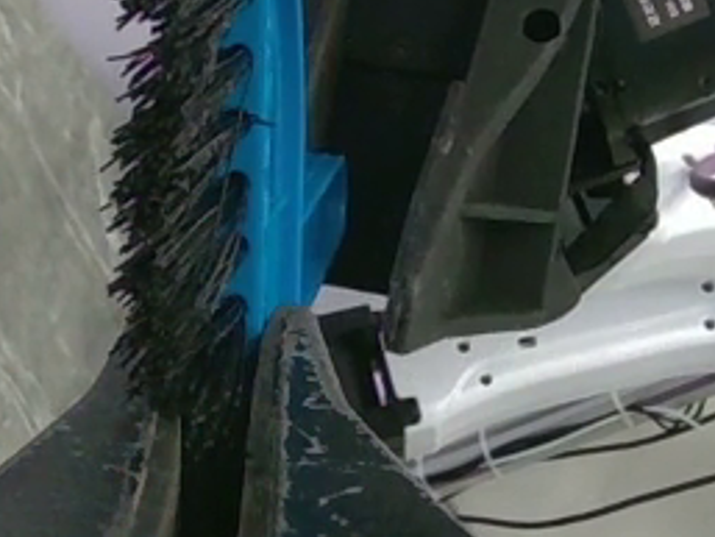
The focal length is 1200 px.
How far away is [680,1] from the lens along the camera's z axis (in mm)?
334

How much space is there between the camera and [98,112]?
76.4cm

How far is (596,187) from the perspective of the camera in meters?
0.392

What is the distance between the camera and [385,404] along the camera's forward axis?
0.554m

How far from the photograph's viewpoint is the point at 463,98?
23.8cm

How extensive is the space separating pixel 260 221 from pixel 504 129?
0.141m

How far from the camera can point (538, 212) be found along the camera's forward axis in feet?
0.855

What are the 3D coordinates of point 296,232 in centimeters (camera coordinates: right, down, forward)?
(-0.8, -0.5, 14.5)

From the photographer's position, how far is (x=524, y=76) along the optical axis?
9.52 inches

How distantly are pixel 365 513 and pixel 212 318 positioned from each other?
0.041 meters

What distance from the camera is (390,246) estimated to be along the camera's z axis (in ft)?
0.903

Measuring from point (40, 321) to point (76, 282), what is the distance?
5.4cm

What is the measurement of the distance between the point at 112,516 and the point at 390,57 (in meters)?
0.199

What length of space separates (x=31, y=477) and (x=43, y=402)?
0.515m

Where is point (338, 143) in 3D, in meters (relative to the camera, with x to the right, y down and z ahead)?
(-0.005, -0.029, 0.274)

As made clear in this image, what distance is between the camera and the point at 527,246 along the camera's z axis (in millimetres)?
264

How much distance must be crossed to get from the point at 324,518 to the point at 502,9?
18.2 centimetres

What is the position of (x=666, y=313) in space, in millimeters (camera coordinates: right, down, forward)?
(140, 19, 561)
